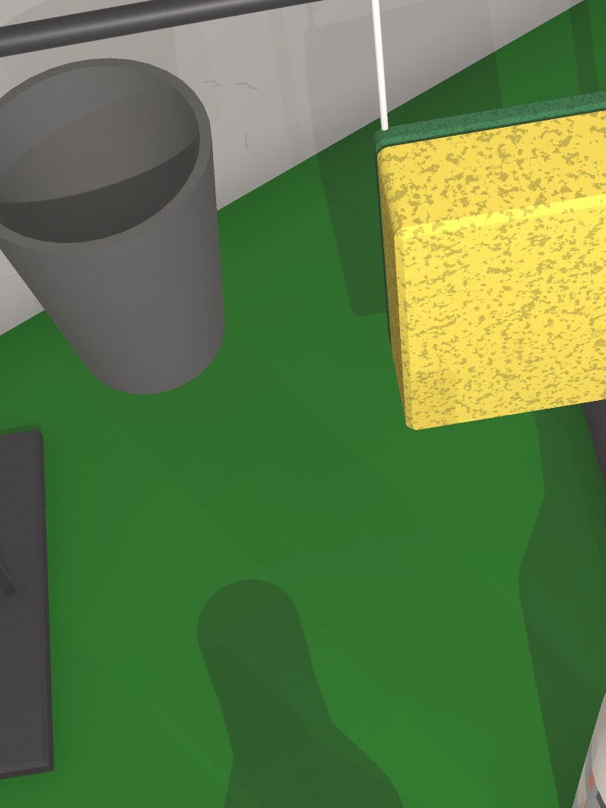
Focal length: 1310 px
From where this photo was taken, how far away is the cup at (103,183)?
384 mm
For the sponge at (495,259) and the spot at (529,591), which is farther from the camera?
the spot at (529,591)
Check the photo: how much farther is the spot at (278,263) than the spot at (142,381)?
274 mm
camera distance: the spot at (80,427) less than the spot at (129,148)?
no
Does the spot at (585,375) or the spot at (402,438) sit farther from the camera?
the spot at (402,438)
